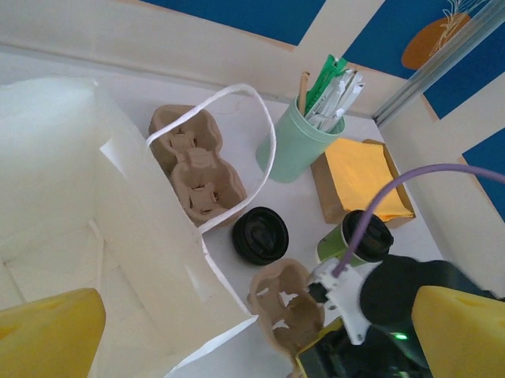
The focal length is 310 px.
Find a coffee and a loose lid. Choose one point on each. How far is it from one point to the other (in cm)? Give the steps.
Coffee: pixel (372, 237), depth: about 48.0 cm
Loose lid: pixel (259, 234), depth: about 50.6 cm
Gap in the image plane: about 17.6 cm
Depth gap = 50.6 - 48.0 = 2.6 cm
Straight-line distance = sqrt(gap in the image plane^2 + depth gap^2) = sqrt(17.6^2 + 2.6^2) = 17.8 cm
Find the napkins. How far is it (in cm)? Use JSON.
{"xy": [359, 177], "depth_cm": 68.7}
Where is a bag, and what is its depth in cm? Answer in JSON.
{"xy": [70, 198], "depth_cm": 34.5}
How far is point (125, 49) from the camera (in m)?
0.600
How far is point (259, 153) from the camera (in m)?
0.629
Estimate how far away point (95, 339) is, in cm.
9.1
